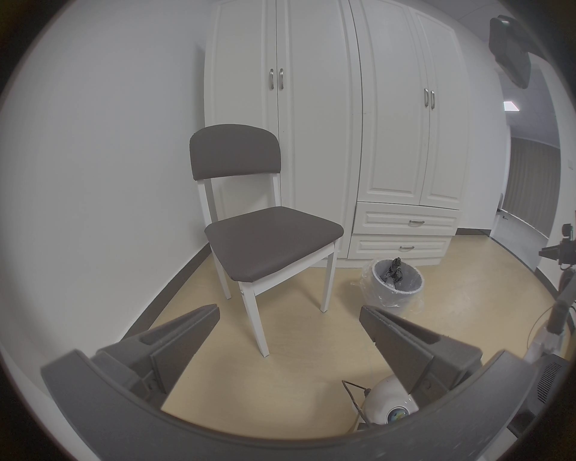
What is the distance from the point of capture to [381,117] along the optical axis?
22.56 inches

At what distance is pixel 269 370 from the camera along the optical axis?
44.1 cm

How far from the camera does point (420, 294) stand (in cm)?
46.1

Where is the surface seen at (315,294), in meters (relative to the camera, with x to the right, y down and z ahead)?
(0.144, 0.337, 0.781)

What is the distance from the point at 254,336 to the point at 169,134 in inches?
44.06

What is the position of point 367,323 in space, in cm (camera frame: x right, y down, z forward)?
(4.6, 5.4, 7.6)

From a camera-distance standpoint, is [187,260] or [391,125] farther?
[187,260]

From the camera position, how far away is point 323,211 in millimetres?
817

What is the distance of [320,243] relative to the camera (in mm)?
422

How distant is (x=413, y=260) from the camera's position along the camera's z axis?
34.85 inches

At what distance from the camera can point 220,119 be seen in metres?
0.65

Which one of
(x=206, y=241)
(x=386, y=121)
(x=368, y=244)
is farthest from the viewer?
(x=206, y=241)

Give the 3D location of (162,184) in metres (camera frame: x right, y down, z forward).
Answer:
(-0.669, -0.248, 0.671)

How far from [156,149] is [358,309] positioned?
4.297ft

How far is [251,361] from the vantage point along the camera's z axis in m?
0.47

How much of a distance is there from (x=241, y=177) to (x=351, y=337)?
0.92 meters

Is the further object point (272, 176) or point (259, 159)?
point (272, 176)

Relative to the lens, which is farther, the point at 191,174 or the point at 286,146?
the point at 191,174

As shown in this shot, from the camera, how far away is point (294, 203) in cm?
81.5

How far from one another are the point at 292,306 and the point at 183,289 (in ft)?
2.13

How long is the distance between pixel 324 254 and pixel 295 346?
39.8 centimetres

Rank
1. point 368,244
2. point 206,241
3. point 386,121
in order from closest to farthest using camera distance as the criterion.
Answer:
point 386,121, point 368,244, point 206,241

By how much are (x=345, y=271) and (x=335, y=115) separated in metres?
0.88
